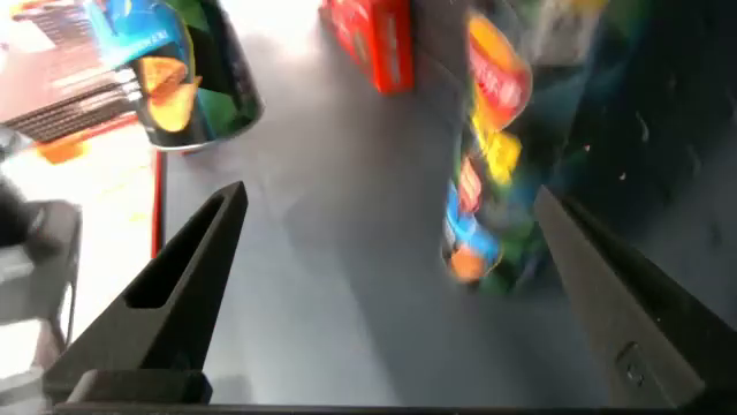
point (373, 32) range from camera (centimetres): 37.9
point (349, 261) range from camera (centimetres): 28.4
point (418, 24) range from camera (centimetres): 36.6
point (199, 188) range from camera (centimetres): 34.4
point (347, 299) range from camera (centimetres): 26.5
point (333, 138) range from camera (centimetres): 37.7
